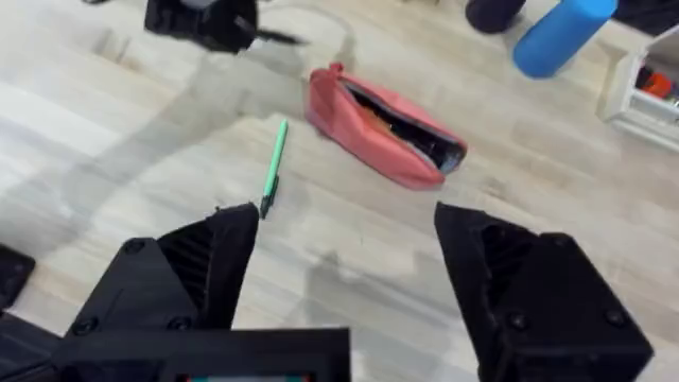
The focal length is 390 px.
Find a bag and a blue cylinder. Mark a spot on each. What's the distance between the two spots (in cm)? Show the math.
Bag: at (385, 131), depth ~ 49.0 cm
Blue cylinder: at (557, 36), depth ~ 52.0 cm
Offset across the image ~ 26.8 cm
Depth offset = 52.0 - 49.0 = 3.0 cm
Total distance = sqrt(offset across the image**2 + depth offset**2) = sqrt(26.8**2 + 3.0**2) = 27.0 cm
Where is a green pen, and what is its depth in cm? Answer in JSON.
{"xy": [272, 178], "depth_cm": 54.1}
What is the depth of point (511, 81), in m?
0.602
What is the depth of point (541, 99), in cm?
59.8
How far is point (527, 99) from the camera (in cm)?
59.7
